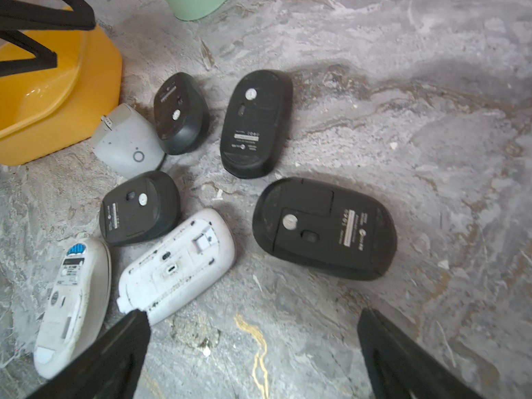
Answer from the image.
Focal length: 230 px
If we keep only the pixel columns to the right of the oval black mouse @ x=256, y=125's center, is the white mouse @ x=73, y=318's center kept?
no
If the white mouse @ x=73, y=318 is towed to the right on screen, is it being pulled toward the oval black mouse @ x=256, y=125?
yes
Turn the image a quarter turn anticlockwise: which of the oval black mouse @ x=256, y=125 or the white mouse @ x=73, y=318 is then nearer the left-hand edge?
the oval black mouse
